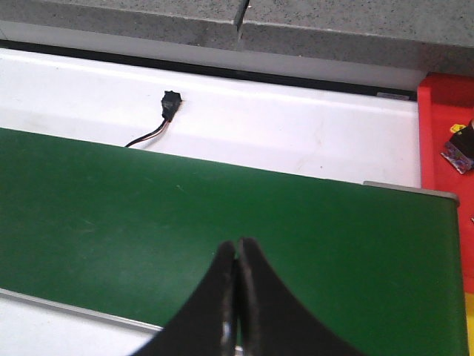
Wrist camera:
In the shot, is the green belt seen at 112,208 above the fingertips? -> Yes
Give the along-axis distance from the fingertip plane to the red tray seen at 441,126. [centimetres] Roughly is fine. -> Approx. 32 cm
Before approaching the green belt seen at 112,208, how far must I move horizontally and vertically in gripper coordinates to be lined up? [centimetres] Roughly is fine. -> 11 cm left; 7 cm down
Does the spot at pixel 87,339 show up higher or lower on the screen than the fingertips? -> Lower
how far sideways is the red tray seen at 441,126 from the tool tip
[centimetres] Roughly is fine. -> 23 cm right
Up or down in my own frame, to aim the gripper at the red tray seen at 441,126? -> Down
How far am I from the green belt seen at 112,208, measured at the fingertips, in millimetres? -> Approx. 234 mm
